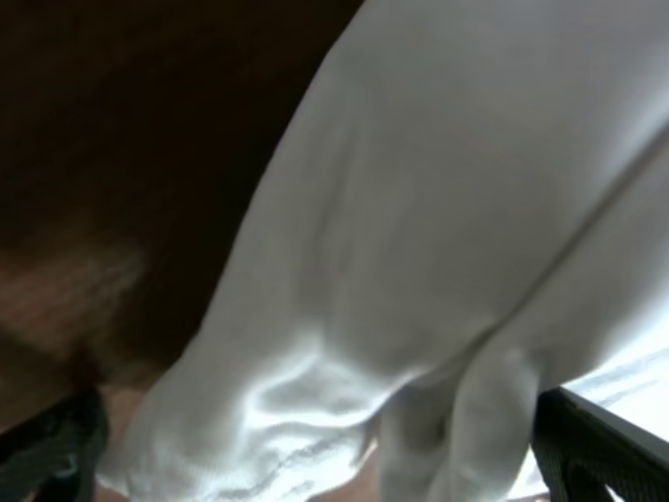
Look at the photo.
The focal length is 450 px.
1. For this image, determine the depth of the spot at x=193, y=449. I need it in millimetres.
84 millimetres
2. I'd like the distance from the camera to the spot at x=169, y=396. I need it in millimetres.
83 millimetres
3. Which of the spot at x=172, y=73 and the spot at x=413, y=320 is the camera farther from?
the spot at x=413, y=320
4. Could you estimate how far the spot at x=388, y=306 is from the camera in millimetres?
86 millimetres
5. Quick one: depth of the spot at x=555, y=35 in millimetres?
76 millimetres
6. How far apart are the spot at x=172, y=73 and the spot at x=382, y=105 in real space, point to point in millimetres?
33 millimetres
